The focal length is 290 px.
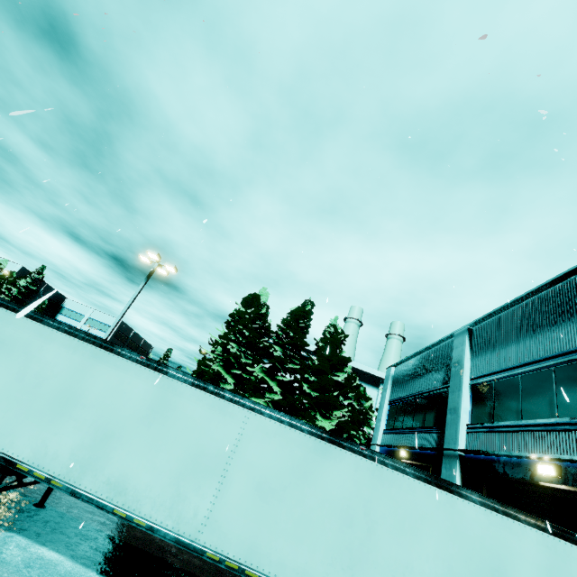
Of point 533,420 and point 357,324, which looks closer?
point 533,420

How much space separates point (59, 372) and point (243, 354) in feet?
62.3

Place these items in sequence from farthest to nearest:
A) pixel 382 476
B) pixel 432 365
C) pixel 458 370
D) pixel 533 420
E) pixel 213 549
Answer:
1. pixel 432 365
2. pixel 458 370
3. pixel 533 420
4. pixel 382 476
5. pixel 213 549

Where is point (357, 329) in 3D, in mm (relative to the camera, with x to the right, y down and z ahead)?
(11774, 7003, 49250)

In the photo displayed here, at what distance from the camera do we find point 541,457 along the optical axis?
7152 millimetres

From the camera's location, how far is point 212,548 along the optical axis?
16.3 feet

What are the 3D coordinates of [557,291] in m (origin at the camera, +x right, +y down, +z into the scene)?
(8.18, 0.10, 8.77)

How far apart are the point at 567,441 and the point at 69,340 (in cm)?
1177

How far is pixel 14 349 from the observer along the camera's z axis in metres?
6.14

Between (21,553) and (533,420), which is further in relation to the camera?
(533,420)

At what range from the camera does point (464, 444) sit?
10.2 m

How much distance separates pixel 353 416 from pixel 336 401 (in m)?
2.09

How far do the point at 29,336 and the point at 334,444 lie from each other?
6.94 meters

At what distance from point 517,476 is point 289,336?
15.8m

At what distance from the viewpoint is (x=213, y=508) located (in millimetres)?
5223

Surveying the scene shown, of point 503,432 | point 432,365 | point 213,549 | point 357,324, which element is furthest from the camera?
point 357,324

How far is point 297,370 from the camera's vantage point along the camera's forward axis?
20.9 m

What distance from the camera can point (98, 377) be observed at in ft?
19.8

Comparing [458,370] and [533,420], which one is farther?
[458,370]

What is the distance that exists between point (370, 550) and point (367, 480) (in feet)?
3.41

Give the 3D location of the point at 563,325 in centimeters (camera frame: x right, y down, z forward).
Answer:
(776, 105, 813)

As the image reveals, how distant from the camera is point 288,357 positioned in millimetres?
22531

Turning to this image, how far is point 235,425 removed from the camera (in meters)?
5.86
